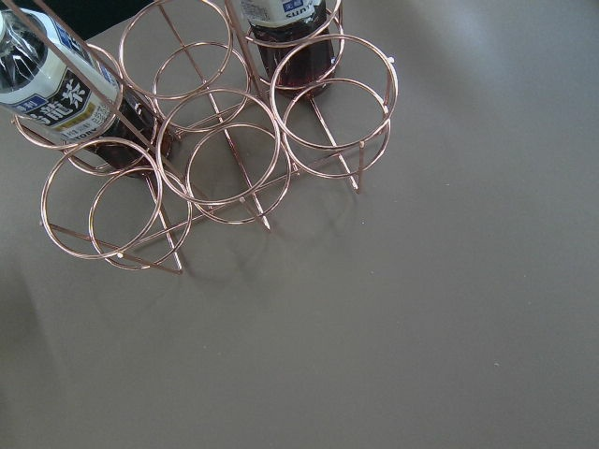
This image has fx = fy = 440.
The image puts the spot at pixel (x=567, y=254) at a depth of 37.2 centimeters.
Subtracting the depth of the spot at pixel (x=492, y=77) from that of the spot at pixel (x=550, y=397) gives -5.9 centimeters.
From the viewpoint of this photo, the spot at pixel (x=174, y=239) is 41.0 centimeters away.
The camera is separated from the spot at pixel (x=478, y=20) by 42.3 centimeters.
